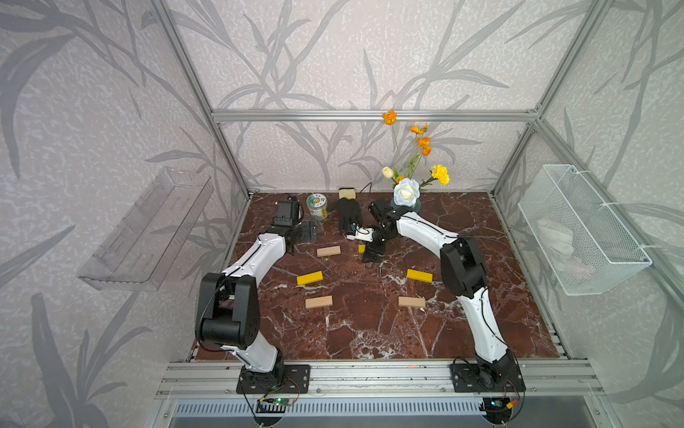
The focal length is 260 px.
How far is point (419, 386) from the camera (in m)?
0.742
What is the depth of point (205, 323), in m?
0.461
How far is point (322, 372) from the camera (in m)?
0.774
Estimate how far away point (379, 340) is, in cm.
82.3
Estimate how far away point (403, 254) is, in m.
1.021
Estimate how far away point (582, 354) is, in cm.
80.3
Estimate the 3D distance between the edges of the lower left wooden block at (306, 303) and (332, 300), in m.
0.092
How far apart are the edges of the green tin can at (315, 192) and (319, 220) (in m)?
0.121
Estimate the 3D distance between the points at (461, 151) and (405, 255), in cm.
50.9
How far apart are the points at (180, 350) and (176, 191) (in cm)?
50.1
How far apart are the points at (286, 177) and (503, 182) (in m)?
0.991
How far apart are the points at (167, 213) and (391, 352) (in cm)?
79.6
